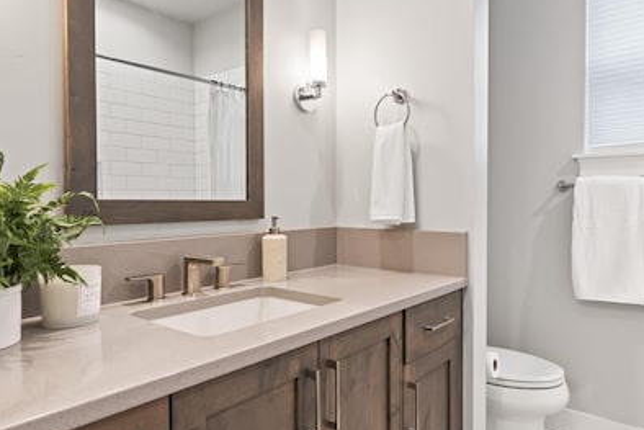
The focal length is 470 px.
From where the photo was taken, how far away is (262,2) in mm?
1667

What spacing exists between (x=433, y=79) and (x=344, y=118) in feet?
1.38

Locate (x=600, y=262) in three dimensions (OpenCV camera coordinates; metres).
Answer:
(1.28, 0.21, 2.12)

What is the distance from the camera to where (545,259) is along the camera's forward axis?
7.70 feet

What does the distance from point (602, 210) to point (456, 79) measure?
102 cm

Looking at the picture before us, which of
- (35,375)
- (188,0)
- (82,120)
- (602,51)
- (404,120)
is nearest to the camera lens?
(35,375)

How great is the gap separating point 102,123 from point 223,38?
0.52m

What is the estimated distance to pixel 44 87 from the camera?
1139mm

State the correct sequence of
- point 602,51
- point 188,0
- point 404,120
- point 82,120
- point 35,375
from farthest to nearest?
1. point 602,51
2. point 404,120
3. point 188,0
4. point 82,120
5. point 35,375

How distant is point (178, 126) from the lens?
4.71ft

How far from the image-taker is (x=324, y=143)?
1.94m

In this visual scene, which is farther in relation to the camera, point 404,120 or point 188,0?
point 404,120

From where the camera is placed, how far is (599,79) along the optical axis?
2.16m

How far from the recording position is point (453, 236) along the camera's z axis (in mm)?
1659

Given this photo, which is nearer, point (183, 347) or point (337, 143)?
point (183, 347)

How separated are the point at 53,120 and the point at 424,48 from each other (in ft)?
4.09

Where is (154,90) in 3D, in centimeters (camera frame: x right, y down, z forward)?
(-49, -36, 137)

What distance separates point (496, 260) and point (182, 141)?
1.80m

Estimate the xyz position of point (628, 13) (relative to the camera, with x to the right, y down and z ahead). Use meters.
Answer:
(1.42, -0.93, 2.08)

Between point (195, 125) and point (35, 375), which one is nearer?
point (35, 375)

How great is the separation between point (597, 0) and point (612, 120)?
58 cm

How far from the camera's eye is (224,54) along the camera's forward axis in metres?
1.55

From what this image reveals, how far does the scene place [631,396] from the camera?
2.12 m
